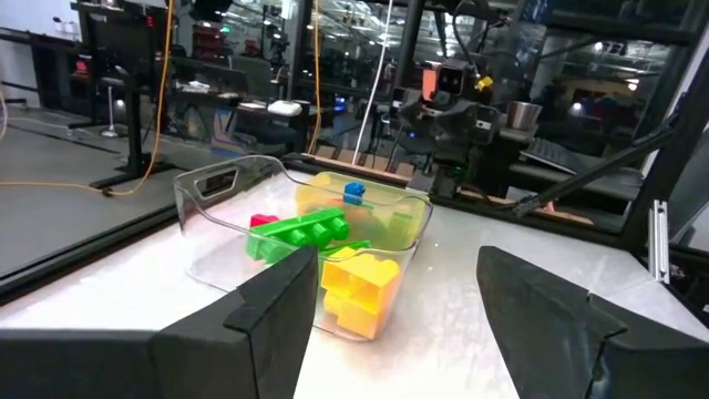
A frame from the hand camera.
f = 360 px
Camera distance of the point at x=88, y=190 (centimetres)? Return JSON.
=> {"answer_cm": 268}
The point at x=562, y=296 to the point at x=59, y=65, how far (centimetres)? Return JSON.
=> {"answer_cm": 520}
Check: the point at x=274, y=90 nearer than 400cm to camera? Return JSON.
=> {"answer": true}
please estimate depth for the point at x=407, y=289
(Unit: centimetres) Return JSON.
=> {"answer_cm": 44}
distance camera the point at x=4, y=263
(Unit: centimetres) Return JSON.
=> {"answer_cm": 177}
